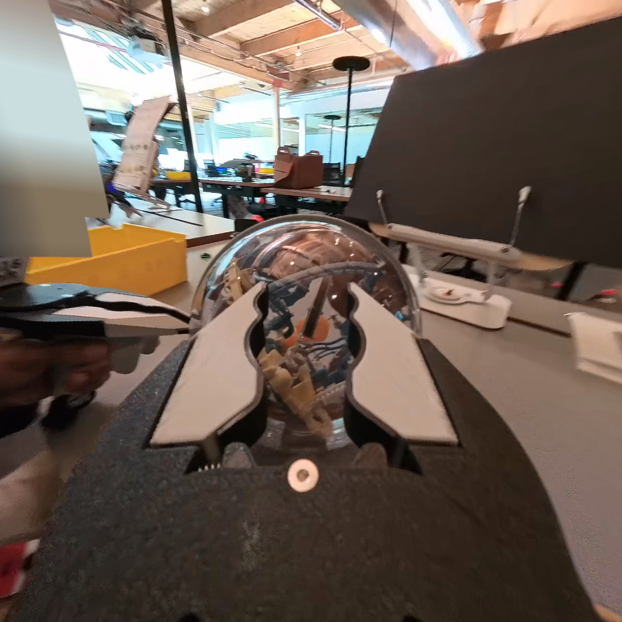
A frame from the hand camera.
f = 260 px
The black board at <504, 134>: more than 9 in from the lens or not? Reply YES or NO.
=> YES
Need to know the nearer one: the spot at <444, 1> or the yellow bin at <111, 259>. Answer in a sentence.
=> Pretty sure it's the yellow bin at <111, 259>.
how far away is the ball at <306, 256> from the camera in this shot
Answer in a sentence.
=> It's about 6.9 in away.
Depth of the white block at <595, 343> from the viewer? Tell me briefly.
=> 16.4 in from the camera.
Kindly provide the distance between the white block at <595, 343> and the black board at <504, 134>. Tell me briefly.
=> Roughly 14.0 in in a straight line.
the depth at the spot at <50, 375>? Answer in a sentence.
=> It's 9.4 in away.
Can you tell how far the spot at <8, 447> is from the camera? Tell me briefly.
=> Close to 12.8 in.
